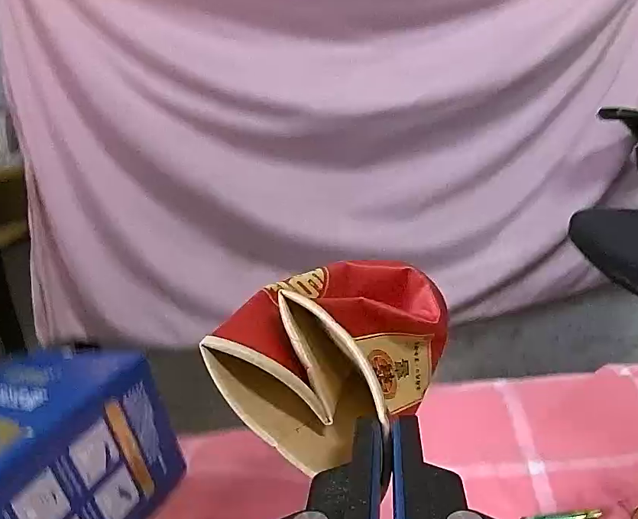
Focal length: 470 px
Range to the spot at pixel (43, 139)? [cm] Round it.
~88 cm
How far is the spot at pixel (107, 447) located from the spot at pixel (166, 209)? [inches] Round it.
~32 in
